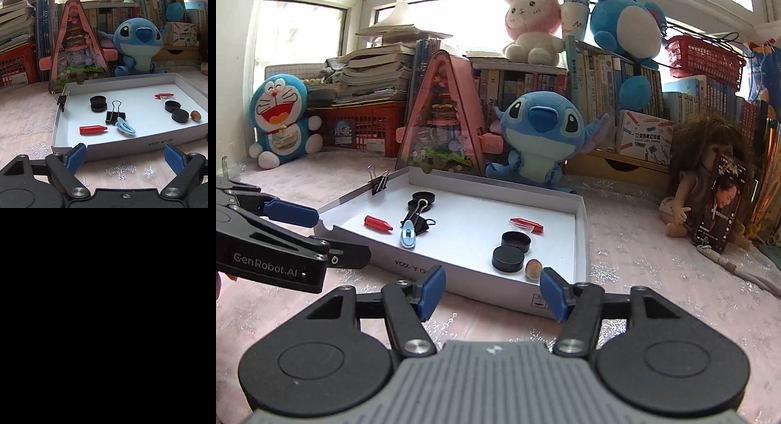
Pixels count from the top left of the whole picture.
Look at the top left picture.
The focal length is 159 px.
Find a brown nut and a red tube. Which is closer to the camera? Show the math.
Brown nut: at (195, 115), depth ≈ 28.0 cm
Red tube: at (93, 130), depth ≈ 25.0 cm
Compare the depths: 25.0 < 28.0
Closer: red tube
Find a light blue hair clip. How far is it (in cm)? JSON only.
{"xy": [125, 127], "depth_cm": 24.9}
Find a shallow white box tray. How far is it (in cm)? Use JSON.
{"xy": [140, 143], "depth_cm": 20.5}
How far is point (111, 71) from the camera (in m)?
0.432
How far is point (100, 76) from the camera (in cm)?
42.7
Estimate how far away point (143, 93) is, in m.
0.379
